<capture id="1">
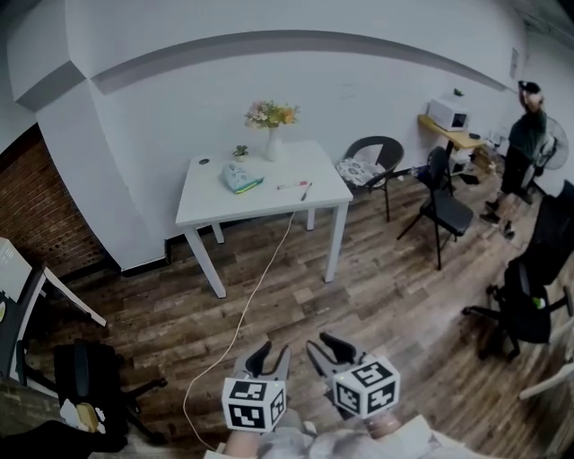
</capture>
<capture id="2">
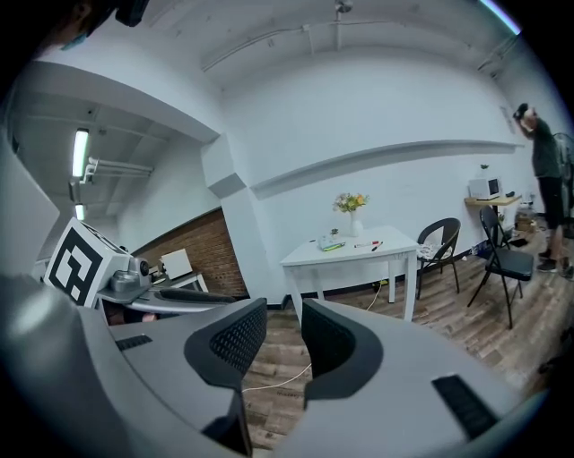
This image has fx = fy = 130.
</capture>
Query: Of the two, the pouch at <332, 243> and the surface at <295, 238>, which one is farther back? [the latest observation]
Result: surface at <295, 238>
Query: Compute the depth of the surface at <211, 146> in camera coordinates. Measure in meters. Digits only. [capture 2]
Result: 1.22
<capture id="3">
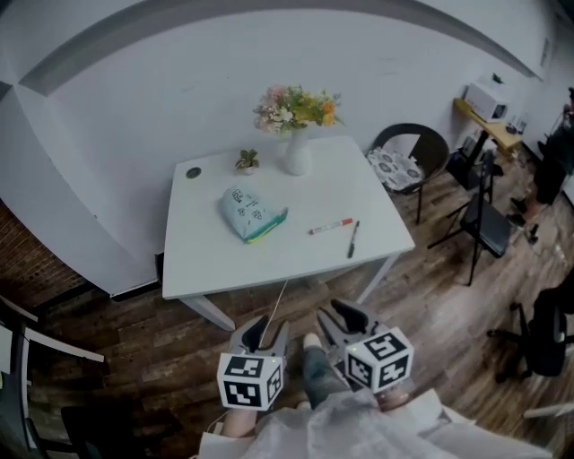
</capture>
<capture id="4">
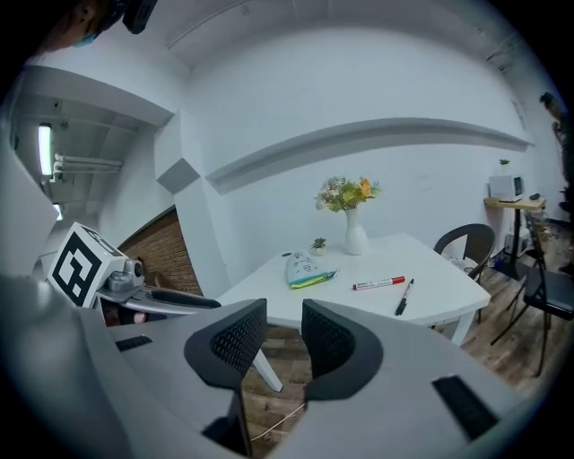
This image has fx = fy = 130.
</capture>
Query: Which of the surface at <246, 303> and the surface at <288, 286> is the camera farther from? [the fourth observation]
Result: surface at <288, 286>
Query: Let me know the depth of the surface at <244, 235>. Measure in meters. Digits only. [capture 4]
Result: 1.10
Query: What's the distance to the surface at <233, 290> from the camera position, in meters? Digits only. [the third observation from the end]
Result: 1.87
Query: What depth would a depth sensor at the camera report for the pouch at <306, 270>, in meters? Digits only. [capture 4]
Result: 0.46
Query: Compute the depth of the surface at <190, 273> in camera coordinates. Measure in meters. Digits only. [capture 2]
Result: 1.25
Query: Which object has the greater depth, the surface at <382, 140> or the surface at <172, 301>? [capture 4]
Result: surface at <382, 140>
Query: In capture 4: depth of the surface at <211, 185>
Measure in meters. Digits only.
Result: 0.97
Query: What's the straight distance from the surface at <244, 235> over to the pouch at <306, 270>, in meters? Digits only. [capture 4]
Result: 0.77
